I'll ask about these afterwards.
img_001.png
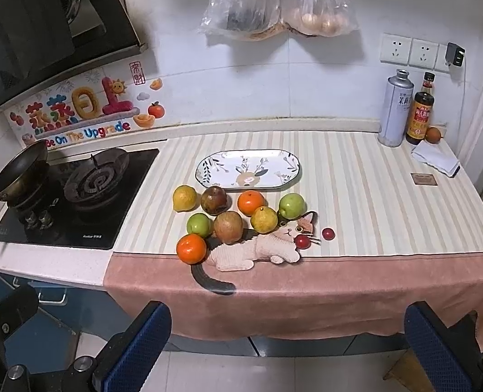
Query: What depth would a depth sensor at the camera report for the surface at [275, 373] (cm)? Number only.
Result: 103.0
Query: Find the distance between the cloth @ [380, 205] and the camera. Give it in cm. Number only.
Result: 62.4
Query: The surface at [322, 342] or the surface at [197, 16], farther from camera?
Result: surface at [322, 342]
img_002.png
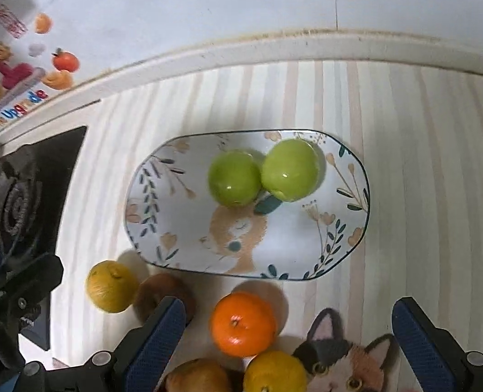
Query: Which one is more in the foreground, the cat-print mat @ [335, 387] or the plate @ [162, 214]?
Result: cat-print mat
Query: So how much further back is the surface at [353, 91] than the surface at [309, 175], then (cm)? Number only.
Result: 7.0
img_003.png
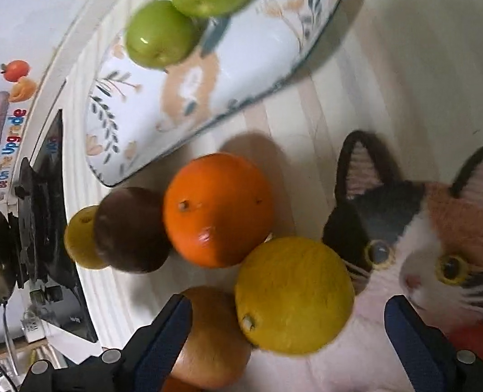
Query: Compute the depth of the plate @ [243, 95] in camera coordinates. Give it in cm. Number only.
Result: 14.9
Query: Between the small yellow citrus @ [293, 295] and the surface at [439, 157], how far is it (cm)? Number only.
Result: 9.3
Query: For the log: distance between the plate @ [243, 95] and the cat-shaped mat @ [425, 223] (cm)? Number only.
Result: 11.6
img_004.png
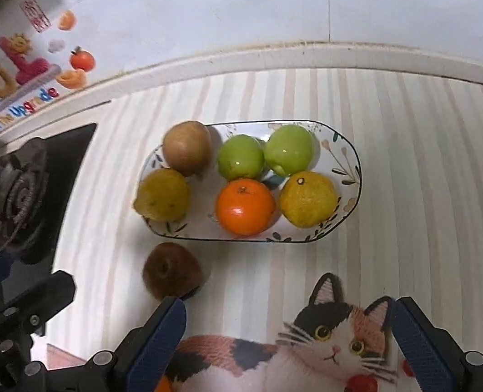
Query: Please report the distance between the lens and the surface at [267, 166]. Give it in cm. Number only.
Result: 34.2
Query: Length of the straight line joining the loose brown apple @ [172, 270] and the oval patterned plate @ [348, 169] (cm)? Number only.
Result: 22.1
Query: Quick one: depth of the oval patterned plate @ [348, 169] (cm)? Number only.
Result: 30.3
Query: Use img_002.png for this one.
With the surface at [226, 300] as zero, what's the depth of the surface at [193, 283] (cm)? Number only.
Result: 5.5
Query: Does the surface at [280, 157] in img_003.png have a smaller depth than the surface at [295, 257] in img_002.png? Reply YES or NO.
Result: YES.
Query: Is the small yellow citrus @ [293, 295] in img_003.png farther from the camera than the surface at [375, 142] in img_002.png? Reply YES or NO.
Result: NO.
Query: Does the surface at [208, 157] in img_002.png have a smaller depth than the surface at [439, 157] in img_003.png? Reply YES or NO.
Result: NO.
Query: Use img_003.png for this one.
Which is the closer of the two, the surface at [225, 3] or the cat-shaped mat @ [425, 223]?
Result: cat-shaped mat @ [425, 223]
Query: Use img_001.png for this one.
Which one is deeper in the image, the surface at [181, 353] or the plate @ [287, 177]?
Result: surface at [181, 353]
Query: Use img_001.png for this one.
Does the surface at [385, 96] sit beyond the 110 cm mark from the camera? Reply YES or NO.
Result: NO.
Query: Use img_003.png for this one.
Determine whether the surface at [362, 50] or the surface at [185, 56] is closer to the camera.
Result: surface at [362, 50]
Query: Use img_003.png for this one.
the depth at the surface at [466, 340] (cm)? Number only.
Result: 8.4
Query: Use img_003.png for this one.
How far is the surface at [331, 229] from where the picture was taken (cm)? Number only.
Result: 14.2
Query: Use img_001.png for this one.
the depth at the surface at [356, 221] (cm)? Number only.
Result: 59.9
